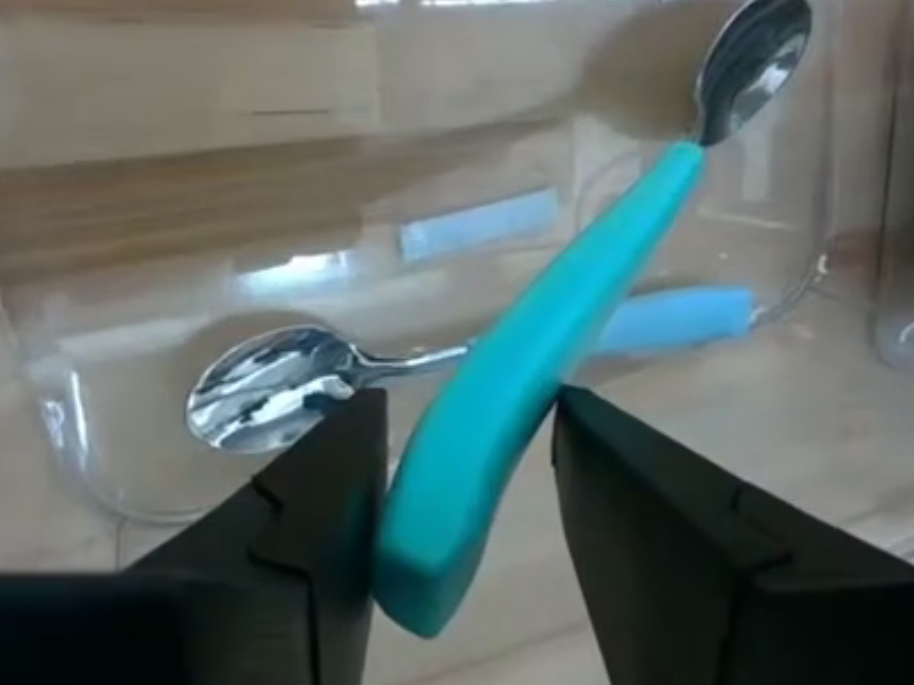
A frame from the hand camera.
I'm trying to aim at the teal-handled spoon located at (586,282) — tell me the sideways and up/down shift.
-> 1.6 cm to the right, 1.9 cm up
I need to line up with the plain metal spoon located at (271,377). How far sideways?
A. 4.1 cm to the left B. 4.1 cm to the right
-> A.
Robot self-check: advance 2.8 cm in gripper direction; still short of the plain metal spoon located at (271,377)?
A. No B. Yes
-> B.
